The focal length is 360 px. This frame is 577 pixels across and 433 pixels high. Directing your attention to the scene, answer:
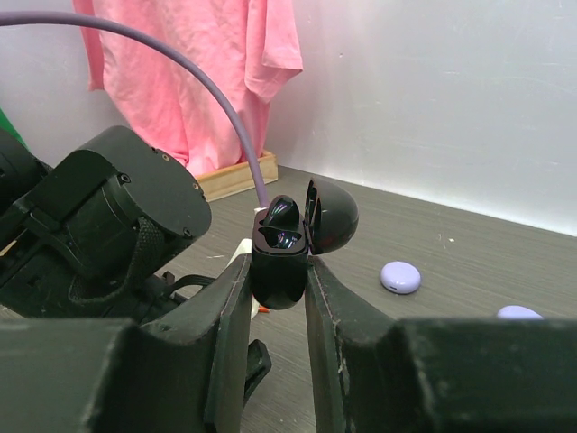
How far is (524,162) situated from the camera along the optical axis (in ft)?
1.834

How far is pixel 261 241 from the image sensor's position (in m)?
0.125

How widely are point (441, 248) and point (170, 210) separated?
0.459m

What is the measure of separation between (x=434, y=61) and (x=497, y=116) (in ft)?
0.435

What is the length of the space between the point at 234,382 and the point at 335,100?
66.8 cm

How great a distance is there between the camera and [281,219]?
0.136 m

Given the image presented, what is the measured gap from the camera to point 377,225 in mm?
579

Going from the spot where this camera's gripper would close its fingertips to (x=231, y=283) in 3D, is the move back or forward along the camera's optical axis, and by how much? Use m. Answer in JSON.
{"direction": "back", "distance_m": 0.040}

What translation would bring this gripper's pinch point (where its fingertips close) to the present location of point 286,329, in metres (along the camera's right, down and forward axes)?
(0.005, 0.105, 0.249)

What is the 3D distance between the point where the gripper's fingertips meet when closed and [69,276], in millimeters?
107

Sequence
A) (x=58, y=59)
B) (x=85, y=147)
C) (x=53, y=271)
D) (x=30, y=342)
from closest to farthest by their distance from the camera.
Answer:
(x=30, y=342)
(x=85, y=147)
(x=53, y=271)
(x=58, y=59)

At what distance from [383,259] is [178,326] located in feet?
1.505

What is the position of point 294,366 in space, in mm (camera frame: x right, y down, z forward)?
(11, 148, 358)

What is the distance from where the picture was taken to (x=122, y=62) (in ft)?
2.145

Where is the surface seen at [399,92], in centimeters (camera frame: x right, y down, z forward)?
(20.4, -22.5, 61.8)

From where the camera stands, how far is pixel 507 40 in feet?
1.656

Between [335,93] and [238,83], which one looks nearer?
[238,83]

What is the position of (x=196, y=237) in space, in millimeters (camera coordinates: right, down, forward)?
(-41, 8, 167)

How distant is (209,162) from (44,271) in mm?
543

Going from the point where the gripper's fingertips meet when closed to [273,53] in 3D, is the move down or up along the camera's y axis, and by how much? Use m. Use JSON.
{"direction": "up", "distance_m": 0.267}

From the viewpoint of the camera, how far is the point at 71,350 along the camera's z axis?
32 millimetres

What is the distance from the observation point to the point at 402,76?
603mm

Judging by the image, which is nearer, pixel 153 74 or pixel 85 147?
pixel 85 147

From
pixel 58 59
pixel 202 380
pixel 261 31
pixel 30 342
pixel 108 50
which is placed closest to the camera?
pixel 30 342

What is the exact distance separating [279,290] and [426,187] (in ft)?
2.004

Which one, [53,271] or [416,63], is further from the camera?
[416,63]

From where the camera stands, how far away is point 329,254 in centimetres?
51.5
